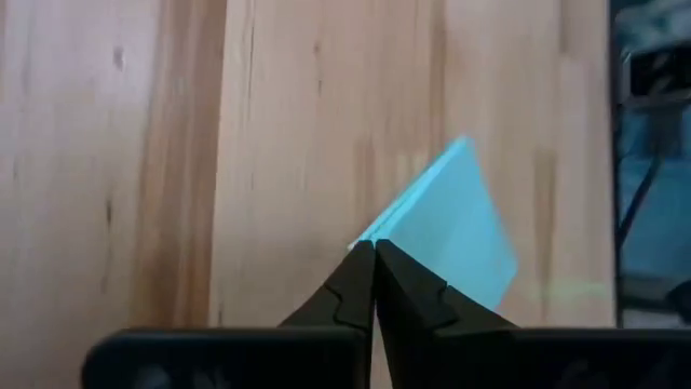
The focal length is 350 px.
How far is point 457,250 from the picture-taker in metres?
0.16

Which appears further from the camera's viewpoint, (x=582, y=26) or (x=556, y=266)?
(x=582, y=26)

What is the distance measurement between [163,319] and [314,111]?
7.8 centimetres

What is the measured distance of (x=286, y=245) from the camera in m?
0.11

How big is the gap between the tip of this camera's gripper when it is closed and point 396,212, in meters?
0.04

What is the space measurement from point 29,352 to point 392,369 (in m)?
0.08

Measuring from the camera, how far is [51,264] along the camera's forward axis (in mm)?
78

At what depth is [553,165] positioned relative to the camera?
0.757 ft

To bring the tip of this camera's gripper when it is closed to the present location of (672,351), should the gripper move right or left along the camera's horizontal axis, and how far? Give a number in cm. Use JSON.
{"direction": "right", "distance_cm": 2.3}

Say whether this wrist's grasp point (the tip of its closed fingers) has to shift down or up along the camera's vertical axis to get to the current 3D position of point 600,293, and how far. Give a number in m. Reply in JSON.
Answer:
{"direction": "down", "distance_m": 0.057}

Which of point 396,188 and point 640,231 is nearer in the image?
point 396,188

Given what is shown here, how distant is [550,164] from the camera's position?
229mm

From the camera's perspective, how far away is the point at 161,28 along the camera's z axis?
93 mm

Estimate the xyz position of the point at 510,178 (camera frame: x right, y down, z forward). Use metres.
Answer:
(0.092, -0.011, 0.197)

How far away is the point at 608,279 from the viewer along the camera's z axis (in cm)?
28.5

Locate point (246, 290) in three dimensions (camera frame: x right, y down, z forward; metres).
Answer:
(-0.030, 0.028, 0.105)

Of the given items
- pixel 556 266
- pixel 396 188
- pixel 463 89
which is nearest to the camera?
pixel 396 188

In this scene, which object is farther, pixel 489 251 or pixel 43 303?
pixel 489 251

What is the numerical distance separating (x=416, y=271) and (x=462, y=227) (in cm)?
9.4

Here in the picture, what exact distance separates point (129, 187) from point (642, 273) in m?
0.39

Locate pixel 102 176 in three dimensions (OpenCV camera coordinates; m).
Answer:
(-0.060, -0.005, 0.084)

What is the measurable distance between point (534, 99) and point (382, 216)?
0.15 m

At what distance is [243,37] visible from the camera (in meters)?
0.11

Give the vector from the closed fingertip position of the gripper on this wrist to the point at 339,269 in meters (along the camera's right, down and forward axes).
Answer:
(-0.012, -0.002, -0.027)

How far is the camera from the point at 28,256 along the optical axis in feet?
0.25

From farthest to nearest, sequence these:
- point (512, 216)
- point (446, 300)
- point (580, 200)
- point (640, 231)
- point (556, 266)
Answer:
1. point (640, 231)
2. point (580, 200)
3. point (556, 266)
4. point (512, 216)
5. point (446, 300)
